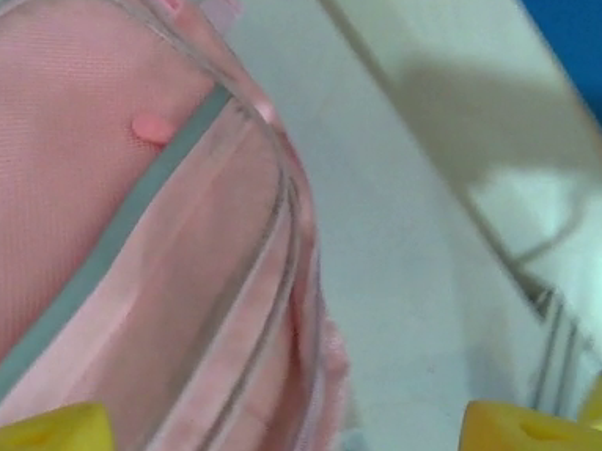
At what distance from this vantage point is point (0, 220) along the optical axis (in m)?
0.227

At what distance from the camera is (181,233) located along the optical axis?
0.886 feet

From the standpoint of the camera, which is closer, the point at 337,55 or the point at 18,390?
the point at 18,390

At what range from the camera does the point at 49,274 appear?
0.231 metres

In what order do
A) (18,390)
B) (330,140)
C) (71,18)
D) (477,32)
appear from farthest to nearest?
(477,32), (330,140), (71,18), (18,390)

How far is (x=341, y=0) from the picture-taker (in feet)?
2.054

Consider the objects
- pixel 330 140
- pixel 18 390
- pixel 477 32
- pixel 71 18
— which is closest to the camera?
pixel 18 390

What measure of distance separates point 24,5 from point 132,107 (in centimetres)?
6.6

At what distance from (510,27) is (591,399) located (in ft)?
1.457

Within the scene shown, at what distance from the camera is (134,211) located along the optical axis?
0.845ft

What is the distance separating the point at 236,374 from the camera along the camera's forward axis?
266 millimetres

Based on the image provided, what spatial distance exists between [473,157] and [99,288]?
1.660 feet

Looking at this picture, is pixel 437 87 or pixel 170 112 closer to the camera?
pixel 170 112

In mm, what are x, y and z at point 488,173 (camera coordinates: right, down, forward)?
(197, -55, 659)

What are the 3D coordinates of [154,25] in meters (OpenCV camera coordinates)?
(-0.079, -0.108, 0.328)

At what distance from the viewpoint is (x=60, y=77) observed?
271 millimetres

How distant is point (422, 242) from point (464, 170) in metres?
0.166

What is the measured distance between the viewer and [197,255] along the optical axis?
0.895 ft

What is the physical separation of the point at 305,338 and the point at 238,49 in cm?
24.7

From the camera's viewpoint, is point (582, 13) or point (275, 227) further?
point (582, 13)

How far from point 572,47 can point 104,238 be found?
481mm

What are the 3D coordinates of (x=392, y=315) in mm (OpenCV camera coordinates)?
(69, 68, 474)

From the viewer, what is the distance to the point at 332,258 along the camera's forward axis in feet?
1.475
